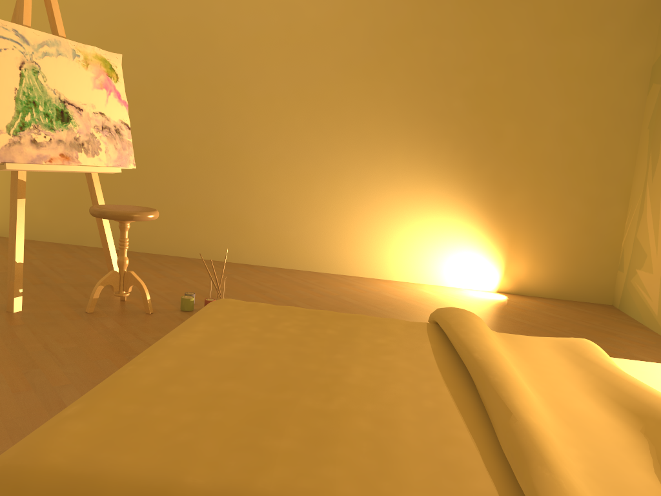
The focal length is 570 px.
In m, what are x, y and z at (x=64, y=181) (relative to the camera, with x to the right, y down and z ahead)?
(-2.23, -0.56, 4.81)

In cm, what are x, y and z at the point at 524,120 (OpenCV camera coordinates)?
(147, -97, 434)

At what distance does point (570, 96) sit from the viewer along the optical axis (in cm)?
429

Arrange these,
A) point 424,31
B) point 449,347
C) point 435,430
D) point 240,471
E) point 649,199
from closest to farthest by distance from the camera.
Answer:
point 240,471 < point 435,430 < point 449,347 < point 649,199 < point 424,31

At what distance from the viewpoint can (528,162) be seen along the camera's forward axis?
4384mm

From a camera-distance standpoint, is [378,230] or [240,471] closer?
[240,471]

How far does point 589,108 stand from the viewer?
14.1 feet

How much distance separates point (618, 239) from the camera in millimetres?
4387

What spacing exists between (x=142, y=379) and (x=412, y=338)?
2.50 ft

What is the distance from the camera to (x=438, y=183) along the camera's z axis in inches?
176

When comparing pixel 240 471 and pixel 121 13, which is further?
pixel 121 13

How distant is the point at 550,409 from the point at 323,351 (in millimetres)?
534

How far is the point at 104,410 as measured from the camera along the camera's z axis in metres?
0.99

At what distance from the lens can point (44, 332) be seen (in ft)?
8.59

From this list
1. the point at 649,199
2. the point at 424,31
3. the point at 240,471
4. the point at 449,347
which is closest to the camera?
the point at 240,471

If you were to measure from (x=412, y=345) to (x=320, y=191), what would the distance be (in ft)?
10.4

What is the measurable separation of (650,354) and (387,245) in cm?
202

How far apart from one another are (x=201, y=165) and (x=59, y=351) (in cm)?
252

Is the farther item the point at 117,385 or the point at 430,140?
the point at 430,140

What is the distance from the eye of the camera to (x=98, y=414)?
3.20ft

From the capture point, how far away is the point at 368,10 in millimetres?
4360

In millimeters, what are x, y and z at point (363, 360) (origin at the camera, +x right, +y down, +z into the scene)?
(78, 270, 1378)

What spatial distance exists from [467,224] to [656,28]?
76.7 inches
